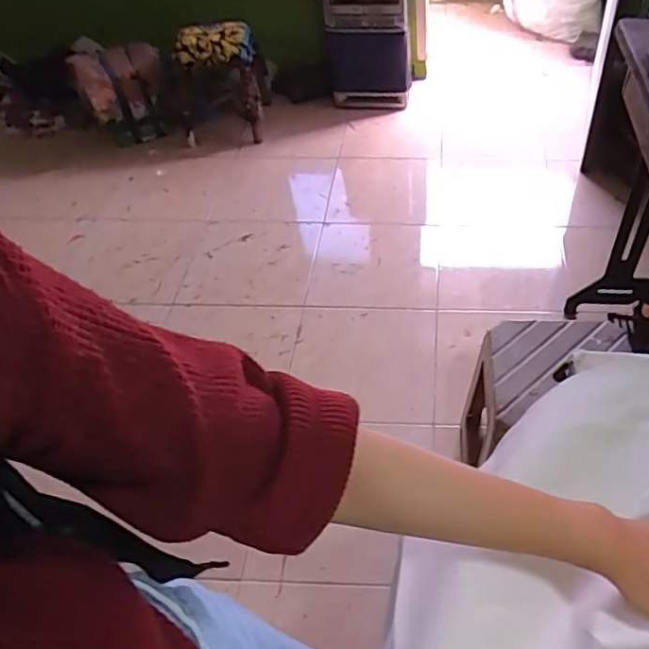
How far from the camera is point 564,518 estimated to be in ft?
1.21

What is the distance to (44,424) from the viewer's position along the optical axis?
0.726ft

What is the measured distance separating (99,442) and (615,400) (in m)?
0.50

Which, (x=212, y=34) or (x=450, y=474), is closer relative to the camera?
(x=450, y=474)

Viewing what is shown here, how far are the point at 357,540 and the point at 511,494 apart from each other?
0.86m

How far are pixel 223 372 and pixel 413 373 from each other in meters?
1.28

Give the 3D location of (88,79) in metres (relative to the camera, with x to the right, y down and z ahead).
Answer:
(-0.806, -0.862, 2.280)

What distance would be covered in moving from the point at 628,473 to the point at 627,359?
143 mm

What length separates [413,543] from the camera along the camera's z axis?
558 millimetres

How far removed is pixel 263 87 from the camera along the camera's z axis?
8.200 ft

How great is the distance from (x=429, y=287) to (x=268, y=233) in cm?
59.0

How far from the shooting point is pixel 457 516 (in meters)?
0.36

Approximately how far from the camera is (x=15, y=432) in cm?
21.4

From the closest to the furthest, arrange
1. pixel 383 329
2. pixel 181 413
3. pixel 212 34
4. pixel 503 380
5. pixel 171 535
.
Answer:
pixel 181 413
pixel 171 535
pixel 503 380
pixel 383 329
pixel 212 34

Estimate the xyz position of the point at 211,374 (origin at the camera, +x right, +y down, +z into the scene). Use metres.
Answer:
(-0.051, 0.025, 0.287)

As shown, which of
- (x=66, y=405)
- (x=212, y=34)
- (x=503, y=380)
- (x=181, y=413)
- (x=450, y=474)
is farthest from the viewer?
(x=212, y=34)

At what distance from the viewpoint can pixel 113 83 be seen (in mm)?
2309

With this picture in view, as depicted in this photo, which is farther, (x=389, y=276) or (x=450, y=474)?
(x=389, y=276)

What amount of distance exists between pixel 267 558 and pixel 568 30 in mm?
2459

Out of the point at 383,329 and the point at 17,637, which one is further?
the point at 383,329

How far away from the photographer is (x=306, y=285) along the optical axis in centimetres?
174.8

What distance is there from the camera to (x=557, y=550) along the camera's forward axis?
14.29 inches

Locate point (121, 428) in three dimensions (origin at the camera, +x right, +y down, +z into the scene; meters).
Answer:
(-0.077, 0.043, 0.243)
